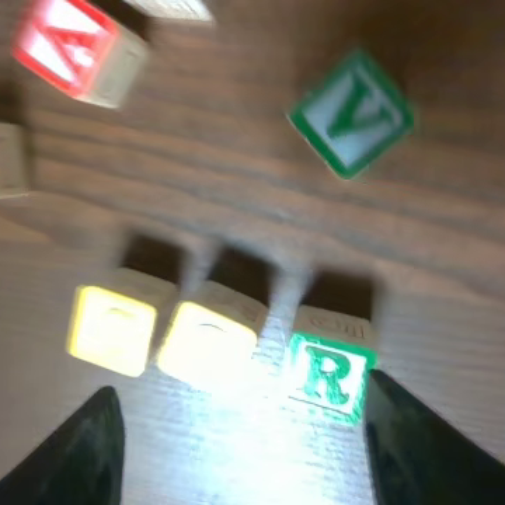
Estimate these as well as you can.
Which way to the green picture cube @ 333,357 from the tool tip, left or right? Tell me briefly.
The green picture cube @ 333,357? right.
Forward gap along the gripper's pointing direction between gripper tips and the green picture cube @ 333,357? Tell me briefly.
Close to 0.056 m.
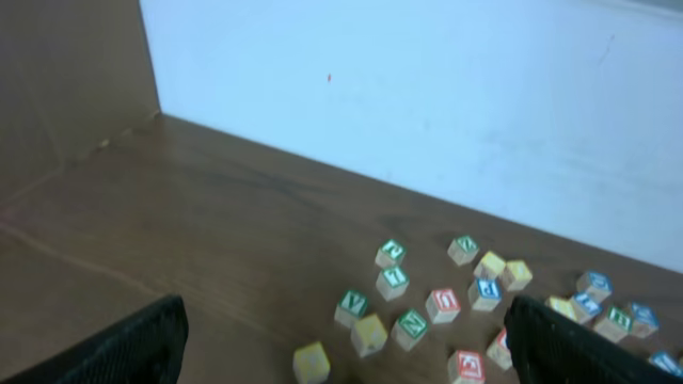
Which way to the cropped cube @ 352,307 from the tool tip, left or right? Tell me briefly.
The cropped cube @ 352,307? right.
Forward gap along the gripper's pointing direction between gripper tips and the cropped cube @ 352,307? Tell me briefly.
Close to 0.239 m.
